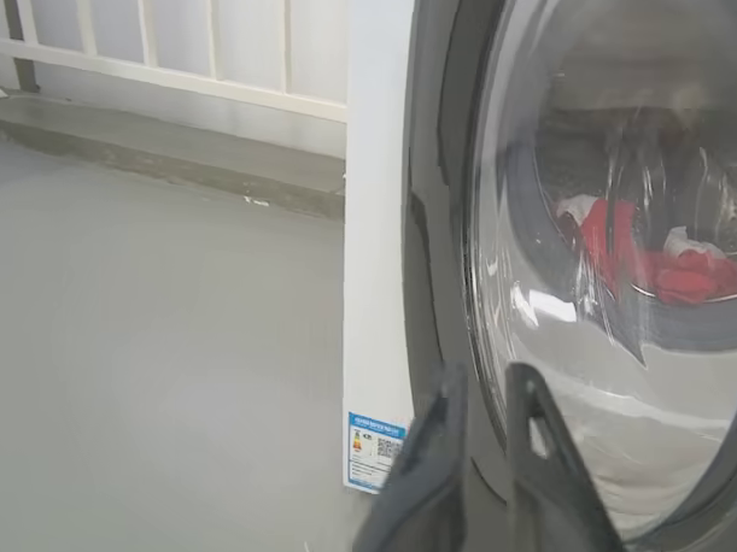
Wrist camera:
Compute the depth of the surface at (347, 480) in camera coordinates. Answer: Roughly 25.9 in from the viewpoint.
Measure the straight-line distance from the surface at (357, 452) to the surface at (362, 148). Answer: Straight line: 12.7 in.
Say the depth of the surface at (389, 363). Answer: Around 22.2 in.
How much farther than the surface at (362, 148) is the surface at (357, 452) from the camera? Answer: Approximately 5.6 in.
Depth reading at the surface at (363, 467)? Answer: That's 24.9 in.
